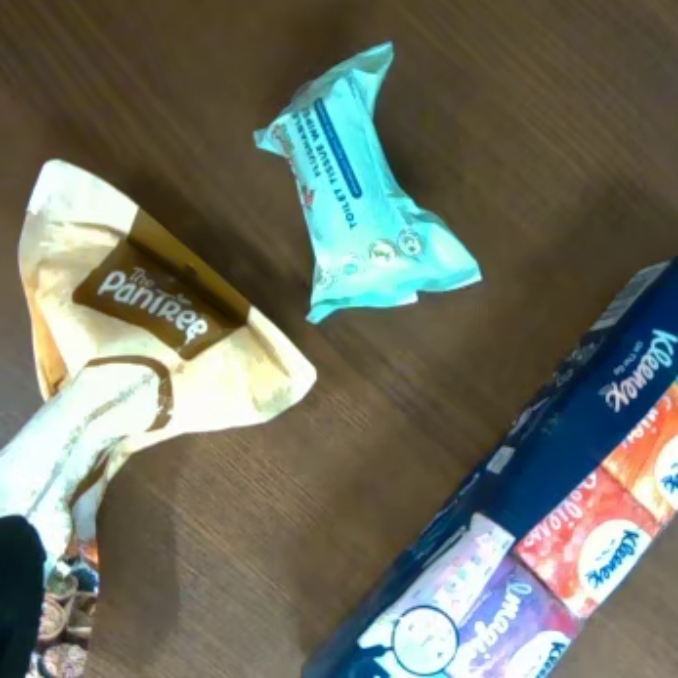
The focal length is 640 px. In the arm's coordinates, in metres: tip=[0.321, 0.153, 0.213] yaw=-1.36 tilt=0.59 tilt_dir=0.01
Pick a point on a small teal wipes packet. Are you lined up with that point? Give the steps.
Small teal wipes packet: pixel (389, 254)
Spot straight below the gripper: (335, 448)
Gap right in the picture ≈ 0.020 m
Gap up in the picture ≈ 0.089 m
Picture right, in the arm's axes = (cos(yaw), sin(yaw)) = (cos(-1.36), sin(-1.36)) = (0.209, -0.978)
Picture up, in the arm's axes = (-sin(yaw), cos(yaw)) = (0.978, 0.209)
Move = gap right × picture right + gap up × picture up = 0.020 × (0.209, -0.978) + 0.089 × (0.978, 0.209) = (0.091, -0.001) m
New position = tip + move = (0.321, 0.153) + (0.091, -0.001) = (0.412, 0.152) m
Distance to move = √(0.091² + (-0.001)²) = 0.091 m
Lined up (within 0.02 m)? 0.091 ≥ 0.02, so no
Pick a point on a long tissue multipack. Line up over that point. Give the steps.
Long tissue multipack: pixel (534, 542)
Spot straight below the gripper: (335, 448)
Gap right in the picture ≈ 0.082 m
Gap up in the picture ≈ -0.034 m
Picture right, in the arm's axes = (cos(yaw), sin(yaw)) = (cos(-1.36), sin(-1.36)) = (0.209, -0.978)
Picture up, in the arm's axes = (-sin(yaw), cos(yaw)) = (0.978, 0.209)
Move = gap right × picture right + gap up × picture up = 0.082 × (0.209, -0.978) + (-0.034) × (0.978, 0.209) = (-0.016, -0.087) m
New position = tip + move = (0.321, 0.153) + (-0.016, -0.087) = (0.305, 0.066) m
Distance to move = √((-0.016)² + (-0.087)²) = 0.088 m
Already lined up (within 0.02 m)? 0.088 ≥ 0.02, so no
